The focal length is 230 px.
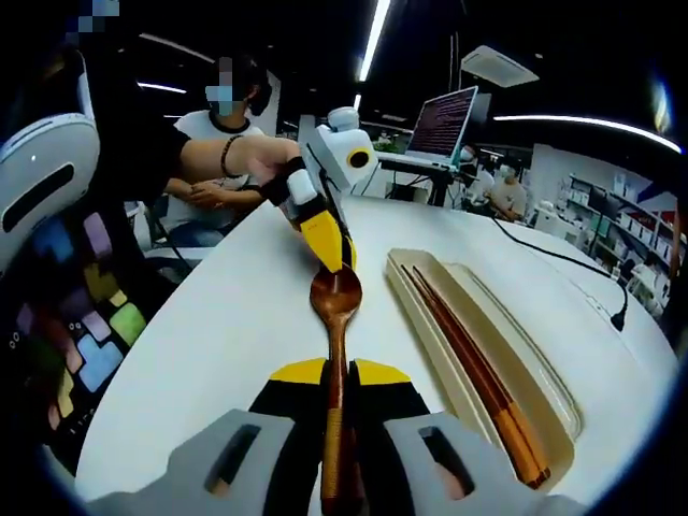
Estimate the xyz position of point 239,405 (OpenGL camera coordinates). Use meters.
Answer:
(-0.052, -0.076, -0.090)

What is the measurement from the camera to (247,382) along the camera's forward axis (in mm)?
105

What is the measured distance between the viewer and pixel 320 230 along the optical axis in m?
0.185

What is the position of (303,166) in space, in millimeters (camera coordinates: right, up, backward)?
(-36, 89, -207)

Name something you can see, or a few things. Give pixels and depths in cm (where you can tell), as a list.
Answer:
- black cable (618, 320)
- case (446, 362): 11.5 cm
- brown wooden spoon (335, 323): 14.7 cm
- white table (237, 323): 14.4 cm
- laptop (441, 124): 54.9 cm
- seated person (220, 161): 27.3 cm

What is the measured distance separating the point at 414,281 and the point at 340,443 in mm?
166

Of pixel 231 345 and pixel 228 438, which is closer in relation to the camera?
pixel 228 438

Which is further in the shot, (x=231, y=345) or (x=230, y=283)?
(x=230, y=283)

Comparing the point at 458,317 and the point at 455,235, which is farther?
the point at 455,235

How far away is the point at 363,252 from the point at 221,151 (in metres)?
0.247

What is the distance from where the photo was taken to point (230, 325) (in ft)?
0.463

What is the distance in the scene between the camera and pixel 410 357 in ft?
0.440

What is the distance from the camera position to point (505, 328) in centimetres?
16.0

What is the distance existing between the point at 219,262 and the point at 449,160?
540 millimetres

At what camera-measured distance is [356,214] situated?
16.19 inches

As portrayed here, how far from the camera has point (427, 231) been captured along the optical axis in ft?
1.224

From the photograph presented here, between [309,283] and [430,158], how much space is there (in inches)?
22.37

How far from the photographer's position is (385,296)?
0.194m
